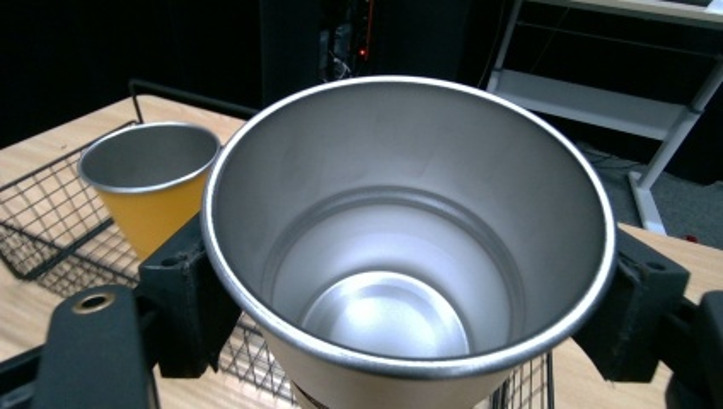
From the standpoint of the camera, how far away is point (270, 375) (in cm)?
24.7

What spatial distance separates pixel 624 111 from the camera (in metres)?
1.456

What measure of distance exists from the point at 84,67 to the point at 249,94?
61.1cm

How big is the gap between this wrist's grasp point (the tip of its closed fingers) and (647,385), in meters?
0.270

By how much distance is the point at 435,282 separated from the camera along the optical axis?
0.114 m

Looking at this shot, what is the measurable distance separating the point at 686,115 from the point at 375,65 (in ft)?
4.202

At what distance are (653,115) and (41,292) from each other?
1.842m

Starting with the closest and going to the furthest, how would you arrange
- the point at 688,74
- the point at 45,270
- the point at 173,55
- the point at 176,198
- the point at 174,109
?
the point at 176,198
the point at 45,270
the point at 174,109
the point at 173,55
the point at 688,74

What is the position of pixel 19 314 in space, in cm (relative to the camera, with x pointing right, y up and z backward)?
(-25.0, -8.1, -27.0)

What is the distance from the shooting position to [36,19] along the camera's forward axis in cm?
102.8

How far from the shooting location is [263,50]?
1366mm

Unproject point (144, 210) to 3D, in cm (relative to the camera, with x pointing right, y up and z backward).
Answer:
(-13.2, -0.4, -22.4)

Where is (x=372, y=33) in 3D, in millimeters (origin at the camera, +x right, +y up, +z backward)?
(56, 824, -1779)

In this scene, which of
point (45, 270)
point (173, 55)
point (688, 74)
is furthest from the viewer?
point (688, 74)

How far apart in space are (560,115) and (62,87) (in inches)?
71.31

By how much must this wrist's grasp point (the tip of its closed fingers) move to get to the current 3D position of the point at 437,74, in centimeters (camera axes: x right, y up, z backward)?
(31.2, 55.2, -143.7)

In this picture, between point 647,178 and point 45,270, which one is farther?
point 647,178

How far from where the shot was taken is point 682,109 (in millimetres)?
1377

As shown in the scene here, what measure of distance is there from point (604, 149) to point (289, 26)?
1.595 metres

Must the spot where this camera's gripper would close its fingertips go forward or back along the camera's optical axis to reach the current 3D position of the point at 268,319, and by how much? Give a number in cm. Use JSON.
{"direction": "back", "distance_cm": 6.4}

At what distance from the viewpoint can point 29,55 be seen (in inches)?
41.04

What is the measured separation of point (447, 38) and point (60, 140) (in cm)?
134.3

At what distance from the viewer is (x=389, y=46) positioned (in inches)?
68.74

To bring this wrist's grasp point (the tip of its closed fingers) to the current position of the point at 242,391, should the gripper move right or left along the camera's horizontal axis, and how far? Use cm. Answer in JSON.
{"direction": "left", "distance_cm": 8.5}

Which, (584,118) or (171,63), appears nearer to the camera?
(171,63)

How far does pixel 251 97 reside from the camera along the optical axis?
1.641 m

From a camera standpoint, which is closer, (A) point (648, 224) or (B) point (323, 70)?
(A) point (648, 224)
